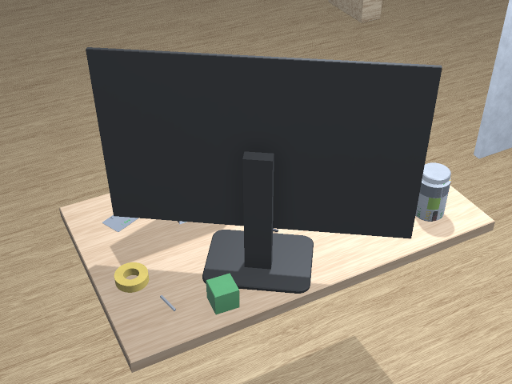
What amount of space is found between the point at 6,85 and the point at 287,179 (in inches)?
118.97

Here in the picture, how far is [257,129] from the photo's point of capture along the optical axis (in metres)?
1.223

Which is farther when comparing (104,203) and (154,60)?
(104,203)

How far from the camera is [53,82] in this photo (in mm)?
3874

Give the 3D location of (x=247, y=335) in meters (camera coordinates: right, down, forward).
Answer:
(-0.030, 0.506, 2.393)

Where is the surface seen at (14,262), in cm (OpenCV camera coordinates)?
(-95.9, 28.1, 269.2)

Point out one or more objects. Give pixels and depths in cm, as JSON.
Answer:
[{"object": "monitor", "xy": [264, 150], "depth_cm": 124.9}, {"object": "jar", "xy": [434, 192], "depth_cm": 147.1}]

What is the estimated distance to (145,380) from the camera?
224.2cm

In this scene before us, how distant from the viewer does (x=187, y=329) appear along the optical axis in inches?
50.36

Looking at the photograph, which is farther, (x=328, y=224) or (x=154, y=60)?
(x=328, y=224)

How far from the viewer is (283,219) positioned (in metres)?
1.343

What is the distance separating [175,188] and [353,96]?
397 mm

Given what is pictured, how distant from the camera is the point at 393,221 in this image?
1313 millimetres

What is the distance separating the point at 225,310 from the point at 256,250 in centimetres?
13.7

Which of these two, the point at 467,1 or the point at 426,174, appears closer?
the point at 426,174

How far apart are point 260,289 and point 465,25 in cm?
366.2

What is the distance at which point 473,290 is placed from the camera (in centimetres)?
256.3

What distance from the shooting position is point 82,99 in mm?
3721
